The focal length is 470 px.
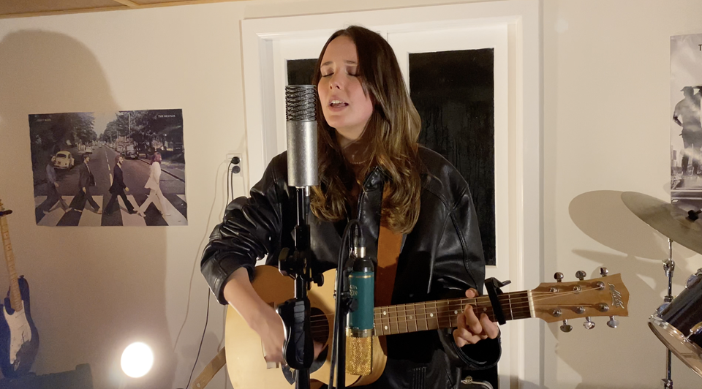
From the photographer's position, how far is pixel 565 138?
218 cm

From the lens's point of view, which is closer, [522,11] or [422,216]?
[422,216]

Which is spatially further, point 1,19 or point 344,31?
point 1,19

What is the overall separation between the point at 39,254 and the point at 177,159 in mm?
1055

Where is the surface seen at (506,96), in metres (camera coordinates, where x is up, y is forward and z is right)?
(0.48, 2.26, 0.75)

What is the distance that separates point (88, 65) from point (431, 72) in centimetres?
189

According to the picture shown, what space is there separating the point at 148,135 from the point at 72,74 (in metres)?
0.58

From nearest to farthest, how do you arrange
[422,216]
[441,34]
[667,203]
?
[422,216]
[667,203]
[441,34]

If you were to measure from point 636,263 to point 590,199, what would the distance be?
0.36 meters

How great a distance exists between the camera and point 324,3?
2.31 metres

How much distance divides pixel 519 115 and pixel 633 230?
749mm

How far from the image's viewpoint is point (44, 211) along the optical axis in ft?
8.83

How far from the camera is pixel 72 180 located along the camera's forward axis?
2648 millimetres

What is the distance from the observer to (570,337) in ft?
7.34

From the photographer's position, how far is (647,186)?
2.13 meters

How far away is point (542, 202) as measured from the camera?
221 centimetres

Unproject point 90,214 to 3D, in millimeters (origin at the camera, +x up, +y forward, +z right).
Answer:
(-114, 2652, -1483)

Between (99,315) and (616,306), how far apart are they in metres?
2.65

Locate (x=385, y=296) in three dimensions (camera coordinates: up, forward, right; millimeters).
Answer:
(-305, 1394, 104)

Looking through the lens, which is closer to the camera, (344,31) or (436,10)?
(344,31)

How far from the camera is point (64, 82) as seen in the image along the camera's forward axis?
8.61ft

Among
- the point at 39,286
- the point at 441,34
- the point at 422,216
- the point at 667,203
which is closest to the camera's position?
the point at 422,216

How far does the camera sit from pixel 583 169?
218 cm
